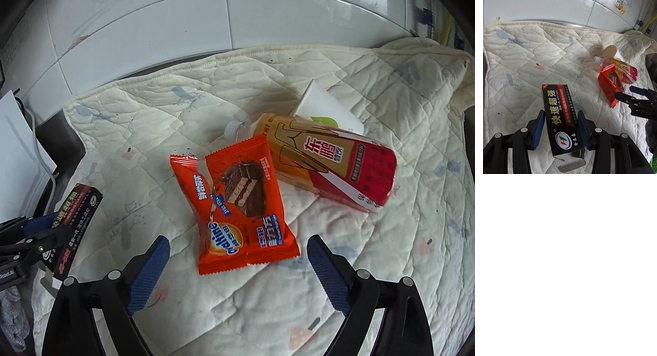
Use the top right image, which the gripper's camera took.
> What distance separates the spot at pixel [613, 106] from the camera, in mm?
Around 222 millimeters.
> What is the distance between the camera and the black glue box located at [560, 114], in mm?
Around 114 millimeters.
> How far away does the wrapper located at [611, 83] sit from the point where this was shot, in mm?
Around 218 millimeters.
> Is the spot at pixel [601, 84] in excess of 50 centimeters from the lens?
No.
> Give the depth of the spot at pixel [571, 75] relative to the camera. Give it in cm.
Around 24.8 centimeters.
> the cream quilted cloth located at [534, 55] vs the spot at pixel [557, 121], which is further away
The cream quilted cloth located at [534, 55].
